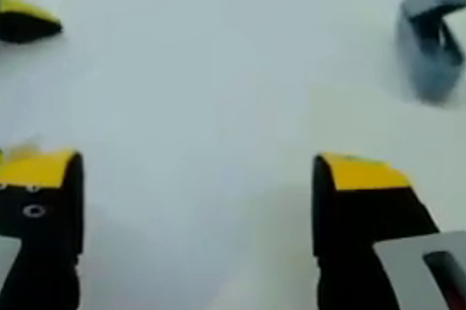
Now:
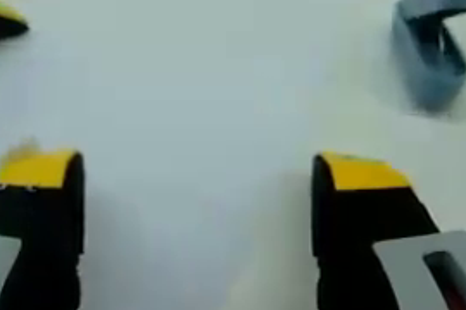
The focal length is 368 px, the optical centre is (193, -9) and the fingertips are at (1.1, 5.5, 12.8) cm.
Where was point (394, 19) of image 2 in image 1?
[398, 19]
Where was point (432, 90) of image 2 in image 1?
[431, 80]
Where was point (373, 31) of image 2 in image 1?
[379, 32]
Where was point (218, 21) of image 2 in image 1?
[236, 22]
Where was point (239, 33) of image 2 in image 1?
[255, 33]
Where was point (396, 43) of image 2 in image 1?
[400, 42]
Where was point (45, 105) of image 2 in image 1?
[72, 102]
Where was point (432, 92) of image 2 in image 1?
[431, 82]
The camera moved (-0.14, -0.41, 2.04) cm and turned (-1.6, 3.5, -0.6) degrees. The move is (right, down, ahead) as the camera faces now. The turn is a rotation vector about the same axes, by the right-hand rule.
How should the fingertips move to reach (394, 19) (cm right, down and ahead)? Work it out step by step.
Match in image 1: (398, 19)
Lens distortion: too large to triangulate
Depth by eye ≈ 18.1 cm
Right of the camera ≈ 11.1 cm
Down from the camera ≈ 1.6 cm
From the fingertips = (right, down, depth) − fingertips = (11.1, 1.6, 18.1) − (1.1, 5.5, 12.8) = (10.0, -3.9, 5.3) cm
Between the fingers? no
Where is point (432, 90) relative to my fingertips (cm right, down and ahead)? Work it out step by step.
Match in image 1: (431, 80)
Lens distortion: noticeable, but triangulation still works here
Corrected for the turn = (431, 80) rotated by (1.6, -3.5, 0.6) degrees = (398, 68)
Parallax in x = 398 − 432 = -34 px
Pixels from centre = 398 − 193 = 205 px
Depth = (focal length × move right − pixels from centre × move ahead) ÷ parallax = (368 × (-0.14) − 205 × 2.04) ÷ (-34) = (-51.52 − 418.2) ÷ (-34) = -469.72 ÷ (-34) = 13.8 cm
Right of the camera ≈ 10.9 cm
Down from the camera ≈ 4.6 cm
From the fingertips = (right, down, depth) − fingertips = (10.9, 4.6, 13.8) − (1.1, 5.5, 12.8) = (9.8, -0.9, 1.0) cm
Between the fingers? no
